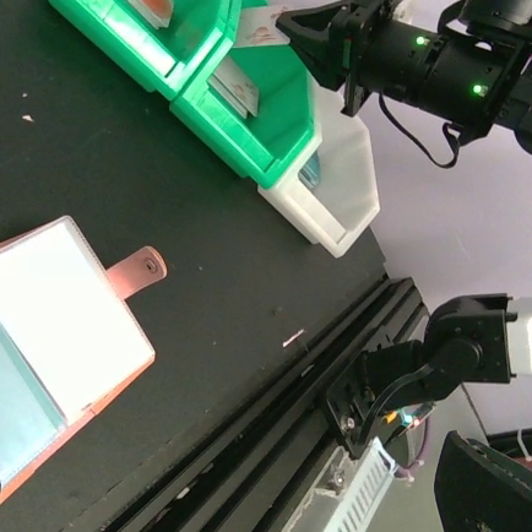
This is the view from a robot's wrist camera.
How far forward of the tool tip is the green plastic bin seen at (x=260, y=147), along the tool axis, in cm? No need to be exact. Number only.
37
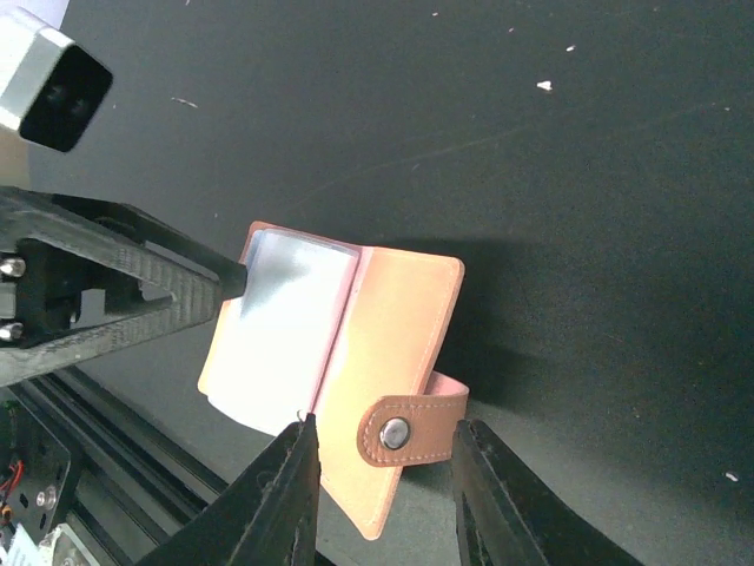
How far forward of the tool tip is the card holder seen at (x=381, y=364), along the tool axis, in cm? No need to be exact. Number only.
8
